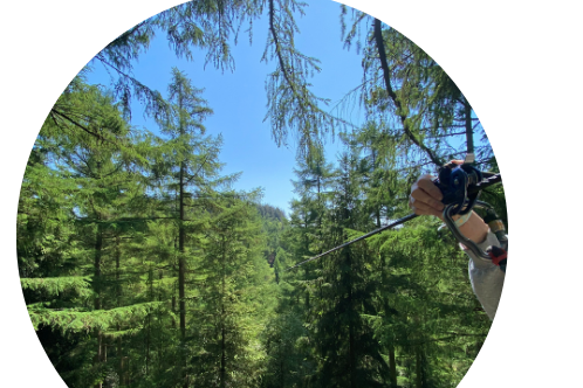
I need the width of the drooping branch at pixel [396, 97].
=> about 0.04m
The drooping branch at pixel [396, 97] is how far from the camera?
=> about 2.09m
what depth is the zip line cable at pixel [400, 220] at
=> about 1.95m
